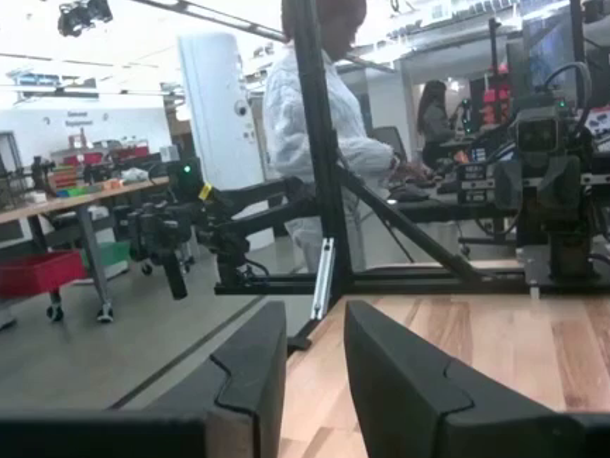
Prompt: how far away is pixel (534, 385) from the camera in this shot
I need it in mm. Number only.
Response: 490

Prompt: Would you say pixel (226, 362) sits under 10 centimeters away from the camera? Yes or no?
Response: Yes.

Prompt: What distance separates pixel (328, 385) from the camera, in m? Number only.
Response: 0.545

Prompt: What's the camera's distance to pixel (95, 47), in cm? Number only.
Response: 494.1

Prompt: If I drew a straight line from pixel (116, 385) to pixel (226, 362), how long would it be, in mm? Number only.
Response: 2697

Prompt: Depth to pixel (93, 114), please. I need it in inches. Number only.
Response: 198.9

